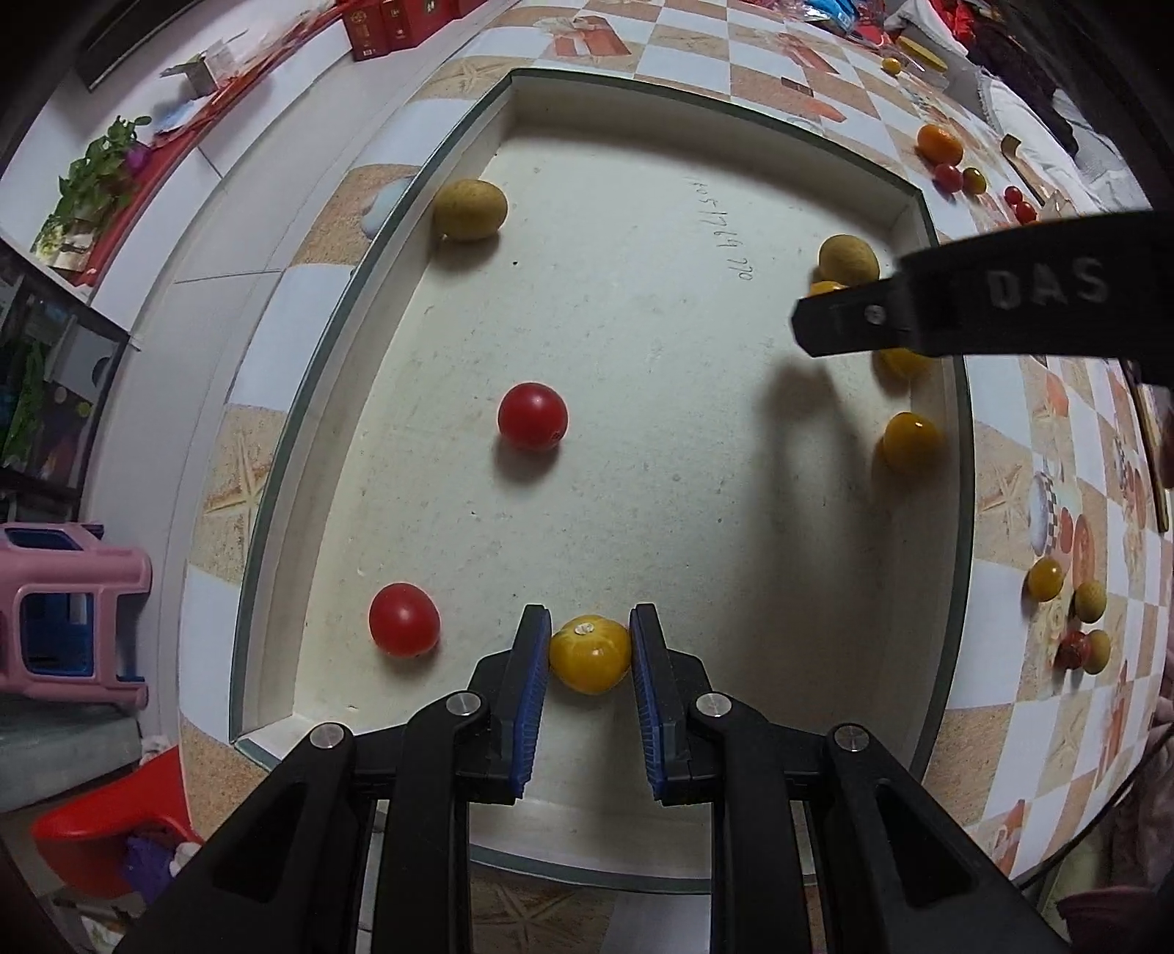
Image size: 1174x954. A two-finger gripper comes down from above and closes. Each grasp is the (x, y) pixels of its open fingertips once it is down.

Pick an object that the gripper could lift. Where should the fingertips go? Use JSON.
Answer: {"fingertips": [[395, 547], [434, 685]]}

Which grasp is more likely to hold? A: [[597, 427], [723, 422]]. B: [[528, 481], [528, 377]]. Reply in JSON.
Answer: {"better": "B", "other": "misses"}

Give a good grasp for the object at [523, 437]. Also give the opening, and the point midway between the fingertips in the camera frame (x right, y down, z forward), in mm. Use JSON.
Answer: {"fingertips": [[468, 443], [602, 412]], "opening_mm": 42, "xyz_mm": [-17, -22, 135]}

